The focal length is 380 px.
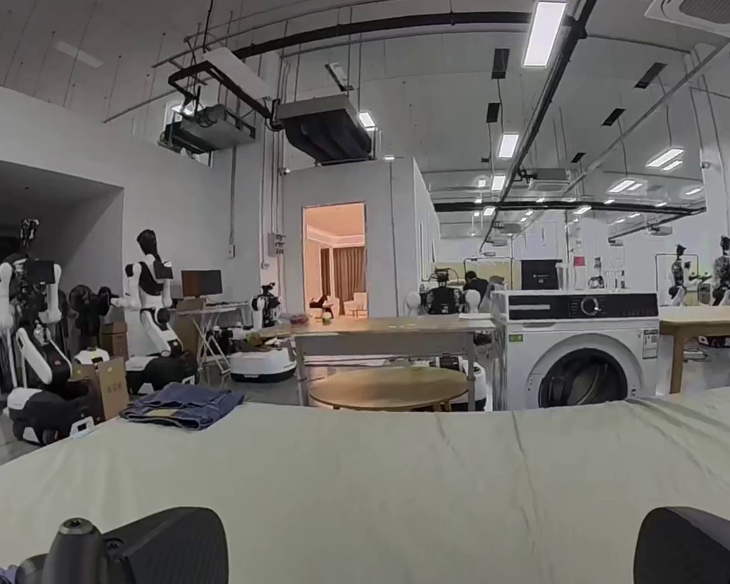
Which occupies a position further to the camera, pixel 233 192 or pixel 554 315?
pixel 233 192

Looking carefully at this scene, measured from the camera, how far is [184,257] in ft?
17.432

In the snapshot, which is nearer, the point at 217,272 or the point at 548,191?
the point at 217,272

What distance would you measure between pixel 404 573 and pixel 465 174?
9274 mm

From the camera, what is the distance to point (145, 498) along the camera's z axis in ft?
1.537

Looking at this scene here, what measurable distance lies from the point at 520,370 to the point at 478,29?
6498 mm

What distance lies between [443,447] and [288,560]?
38.8 centimetres

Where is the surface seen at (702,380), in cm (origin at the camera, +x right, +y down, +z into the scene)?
(303.8, 75.8, 249.0)

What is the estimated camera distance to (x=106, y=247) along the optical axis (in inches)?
168.09

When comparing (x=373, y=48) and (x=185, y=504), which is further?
(x=373, y=48)

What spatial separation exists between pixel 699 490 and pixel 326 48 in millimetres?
7426

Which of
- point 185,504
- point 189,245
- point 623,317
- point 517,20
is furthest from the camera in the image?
point 189,245

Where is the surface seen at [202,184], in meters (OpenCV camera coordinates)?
(-2.628, -1.732, 5.756)

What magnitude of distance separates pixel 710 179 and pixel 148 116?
30.990 ft

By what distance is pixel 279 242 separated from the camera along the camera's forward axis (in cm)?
652.9

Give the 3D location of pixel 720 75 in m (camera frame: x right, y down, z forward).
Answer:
(5.957, -4.116, 4.008)

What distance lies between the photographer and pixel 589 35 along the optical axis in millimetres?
4862

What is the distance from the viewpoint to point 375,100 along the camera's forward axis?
26.250ft

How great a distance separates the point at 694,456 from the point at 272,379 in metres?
3.741

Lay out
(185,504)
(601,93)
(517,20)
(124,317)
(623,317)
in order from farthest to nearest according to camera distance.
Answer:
1. (601,93)
2. (124,317)
3. (517,20)
4. (623,317)
5. (185,504)

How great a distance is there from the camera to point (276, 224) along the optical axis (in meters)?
6.473

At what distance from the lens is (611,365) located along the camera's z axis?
114.3 centimetres

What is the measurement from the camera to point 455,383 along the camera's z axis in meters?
1.632
